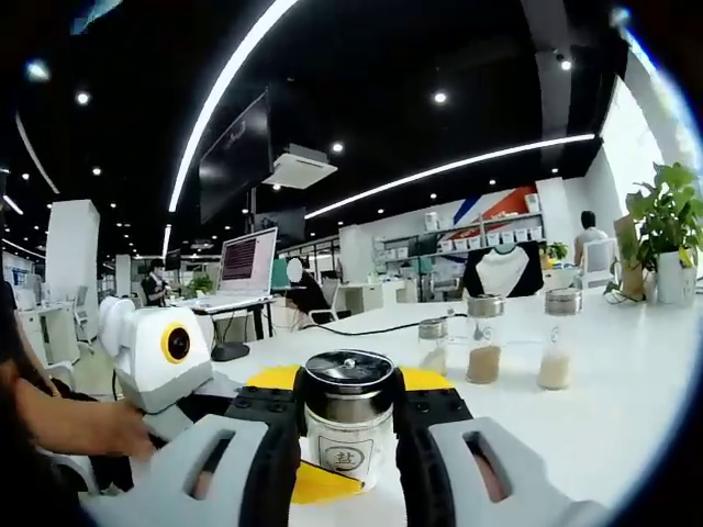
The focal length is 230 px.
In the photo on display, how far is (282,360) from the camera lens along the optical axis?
0.448 m

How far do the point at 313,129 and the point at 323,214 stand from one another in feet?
9.528

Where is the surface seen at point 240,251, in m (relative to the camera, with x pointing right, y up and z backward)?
(-0.434, 0.045, -0.849)

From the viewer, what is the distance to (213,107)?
1502mm

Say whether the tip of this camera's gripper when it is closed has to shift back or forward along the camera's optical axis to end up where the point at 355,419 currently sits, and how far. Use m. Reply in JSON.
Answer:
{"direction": "back", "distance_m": 0.042}

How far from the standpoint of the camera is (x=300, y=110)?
7.801 feet

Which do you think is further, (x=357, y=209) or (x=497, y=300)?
(x=357, y=209)

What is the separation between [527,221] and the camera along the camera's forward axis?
12.068ft

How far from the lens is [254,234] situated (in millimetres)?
828

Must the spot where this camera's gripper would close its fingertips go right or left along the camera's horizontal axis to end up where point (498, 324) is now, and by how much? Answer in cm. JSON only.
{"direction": "right", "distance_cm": 18.4}

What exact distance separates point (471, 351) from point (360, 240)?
5723 mm

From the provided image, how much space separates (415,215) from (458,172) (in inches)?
62.67

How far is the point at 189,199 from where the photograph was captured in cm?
383.2

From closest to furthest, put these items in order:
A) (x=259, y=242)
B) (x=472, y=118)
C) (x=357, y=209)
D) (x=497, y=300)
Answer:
(x=497, y=300)
(x=259, y=242)
(x=472, y=118)
(x=357, y=209)

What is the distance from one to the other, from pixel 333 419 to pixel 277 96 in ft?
9.581

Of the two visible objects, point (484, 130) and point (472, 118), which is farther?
point (484, 130)

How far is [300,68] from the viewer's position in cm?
170.7

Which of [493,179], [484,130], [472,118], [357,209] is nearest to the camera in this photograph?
[472,118]

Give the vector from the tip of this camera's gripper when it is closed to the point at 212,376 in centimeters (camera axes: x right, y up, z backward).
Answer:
(-12.2, -3.6, -2.0)

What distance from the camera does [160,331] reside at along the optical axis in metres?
0.102

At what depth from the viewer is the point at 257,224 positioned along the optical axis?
1.903 m

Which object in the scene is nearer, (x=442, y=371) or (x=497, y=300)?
(x=497, y=300)

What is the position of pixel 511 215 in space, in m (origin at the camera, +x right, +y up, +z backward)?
(3.356, 0.987, -3.896)

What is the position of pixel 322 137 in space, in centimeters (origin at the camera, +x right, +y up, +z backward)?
(-39.5, 182.7, -301.4)

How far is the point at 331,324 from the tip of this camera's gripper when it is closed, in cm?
70.7

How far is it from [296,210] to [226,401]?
2084 mm

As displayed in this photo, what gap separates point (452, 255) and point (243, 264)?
16.039 feet
